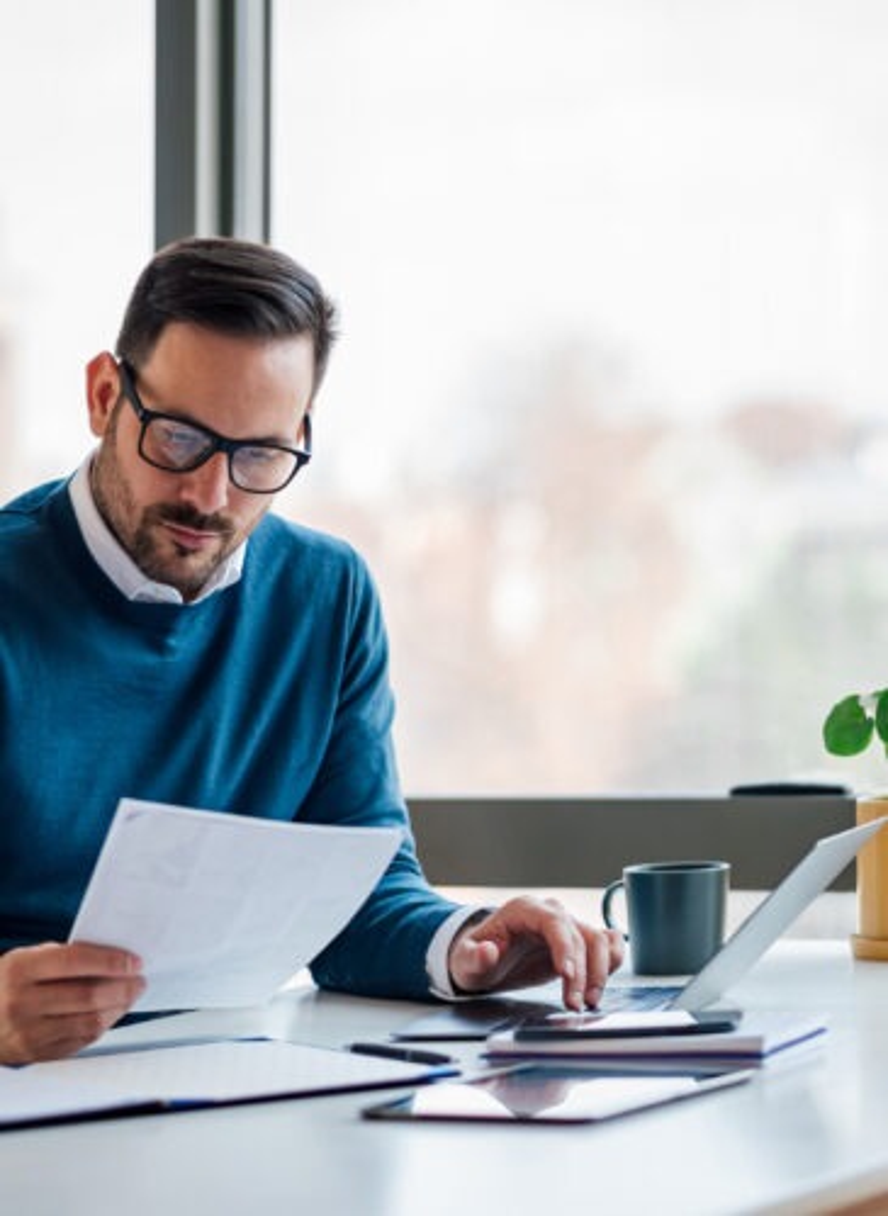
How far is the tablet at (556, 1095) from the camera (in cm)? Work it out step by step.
Edge pixels: (363, 1117), (750, 1073)
Physical span parallel to the image plane ≈ 24.8 cm
Span in the image = sqrt((750 - 363)^2 + (1117 - 1073)^2) = 389 px
Focal length ≈ 3220 px
Depth = focal length * physical span / span in the image = 3220 * 24.8 / 389 = 205.3 cm
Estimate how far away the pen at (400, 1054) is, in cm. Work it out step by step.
Edge pixels: (349, 1047), (454, 1061)
Physical span parallel to the image plane ≈ 7.3 cm
Span in the image = sqrt((454 - 349)^2 + (1061 - 1047)^2) = 106 px
Depth = focal length * physical span / span in the image = 3220 * 7.3 / 106 = 221.8 cm
